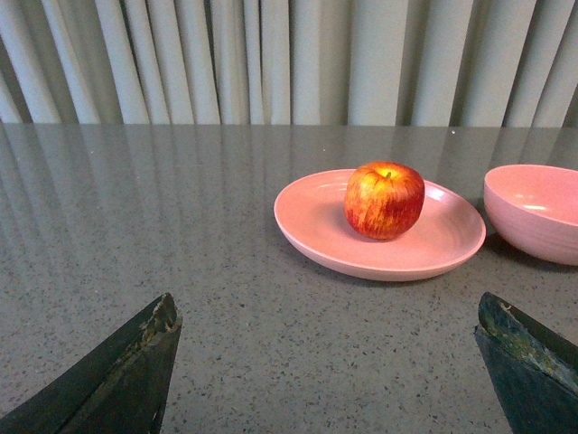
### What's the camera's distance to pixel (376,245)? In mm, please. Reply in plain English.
Pixel (376,245) is at a depth of 327 mm.

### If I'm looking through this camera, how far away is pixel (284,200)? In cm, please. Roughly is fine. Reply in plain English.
From where the picture was taken, pixel (284,200) is about 36 cm away.

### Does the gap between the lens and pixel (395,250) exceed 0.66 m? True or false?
false

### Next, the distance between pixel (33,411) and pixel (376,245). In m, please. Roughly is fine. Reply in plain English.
A straight line from pixel (33,411) to pixel (376,245) would be 0.29 m long.

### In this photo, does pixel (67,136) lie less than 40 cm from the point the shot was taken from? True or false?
false

